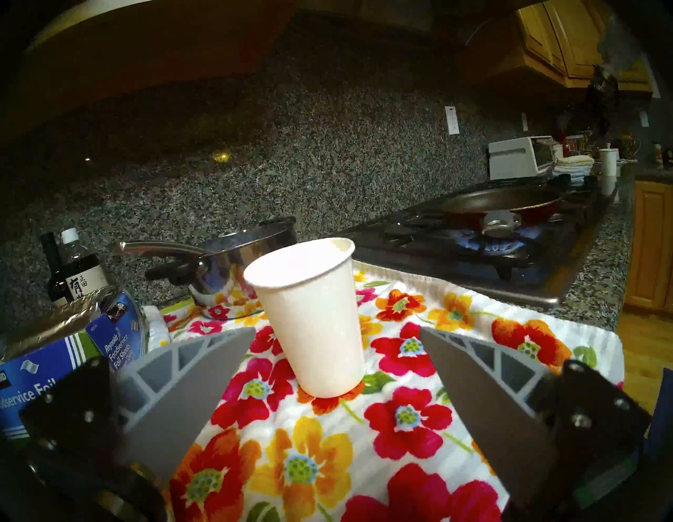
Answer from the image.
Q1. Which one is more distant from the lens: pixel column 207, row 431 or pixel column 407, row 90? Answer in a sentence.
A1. Pixel column 407, row 90 is the farther one.

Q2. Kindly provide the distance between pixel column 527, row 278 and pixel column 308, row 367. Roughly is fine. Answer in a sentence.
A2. The distance is about 0.27 m.

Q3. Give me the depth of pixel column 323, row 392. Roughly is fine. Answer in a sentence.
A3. That's 0.19 m.

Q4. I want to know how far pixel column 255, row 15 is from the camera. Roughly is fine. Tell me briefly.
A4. Roughly 0.36 m from the viewpoint.

